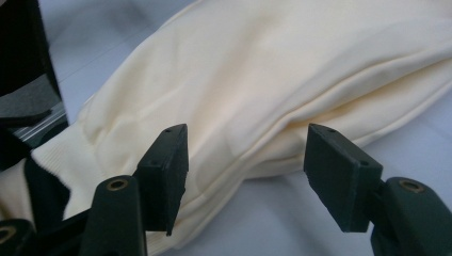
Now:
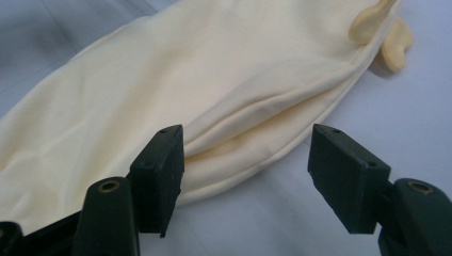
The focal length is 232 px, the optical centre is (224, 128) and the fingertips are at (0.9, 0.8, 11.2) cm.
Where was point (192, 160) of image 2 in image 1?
[296, 126]
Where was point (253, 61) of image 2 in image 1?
[351, 26]
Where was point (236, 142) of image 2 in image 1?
[340, 112]
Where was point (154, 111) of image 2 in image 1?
[247, 79]
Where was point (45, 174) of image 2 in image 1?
[144, 138]
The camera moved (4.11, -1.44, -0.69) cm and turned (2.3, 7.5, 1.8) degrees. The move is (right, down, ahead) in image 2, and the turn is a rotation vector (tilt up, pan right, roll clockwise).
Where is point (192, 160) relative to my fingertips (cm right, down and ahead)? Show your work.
Match in image 1: (296, 126)
Lens distortion: small
Corrected for the turn = (296, 126) rotated by (-2.3, -7.5, -1.8) degrees = (264, 134)
Parallax in x = 264 - 192 = 72 px
Pixels from centre = 264 - 224 = 40 px
Depth = (focal length * move right - pixels from centre * move ahead) / parallax = (232 * 4.11 - 40 * (-0.69)) / 72 = (953.52 - (-27.6)) / 72 = 981.12 / 72 = 13.6 cm
Right of the camera = (x - centre x) * depth / focal length = (192 - 224) * 13.6 / 232 = -1.9 cm
Down from the camera = (y - centre y) * depth / focal length = (160 - 128) * 13.6 / 232 = 1.9 cm
From the fingertips = (right, down, depth) - fingertips = (-1.9, 1.9, 13.6) - (0.9, 0.8, 11.2) = (-2.8, 1.1, 2.4) cm
Between the fingers? no
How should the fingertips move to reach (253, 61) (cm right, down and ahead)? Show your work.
Match in image 1: (351, 26)
Lens distortion: small
Corrected for the turn = (351, 26) rotated by (-2.3, -7.5, -1.8) degrees = (310, 39)
Parallax in x = 310 - 253 = 57 px
Pixels from centre = 310 - 224 = 86 px
Depth = (focal length * move right - pixels from centre * move ahead) / parallax = (232 * 4.11 - 86 * (-0.69)) / 57 = (953.52 - (-59.34)) / 57 = 1012.86 / 57 = 17.8 cm
Right of the camera = (x - centre x) * depth / focal length = (253 - 224) * 17.8 / 232 = 2.2 cm
Down from the camera = (y - centre y) * depth / focal length = (61 - 128) * 17.8 / 232 = -5.1 cm
From the fingertips = (right, down, depth) - fingertips = (2.2, -5.1, 17.8) - (0.9, 0.8, 11.2) = (1.3, -5.9, 6.6) cm
Between the fingers? no
